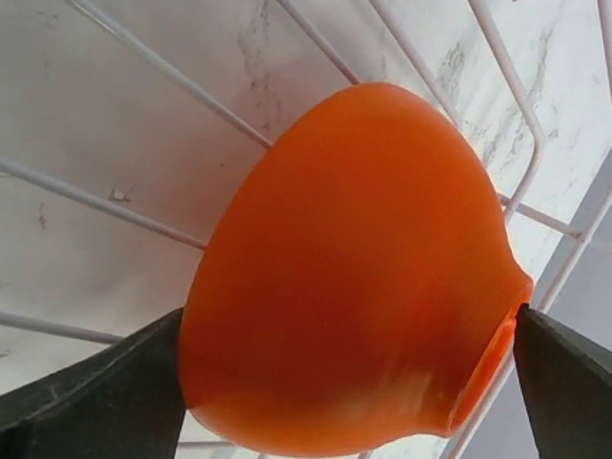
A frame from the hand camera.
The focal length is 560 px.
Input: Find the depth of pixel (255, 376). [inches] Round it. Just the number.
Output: 5
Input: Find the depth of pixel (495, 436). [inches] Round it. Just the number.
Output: 18
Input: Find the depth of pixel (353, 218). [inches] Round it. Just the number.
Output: 5
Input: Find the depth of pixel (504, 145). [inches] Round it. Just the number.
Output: 11
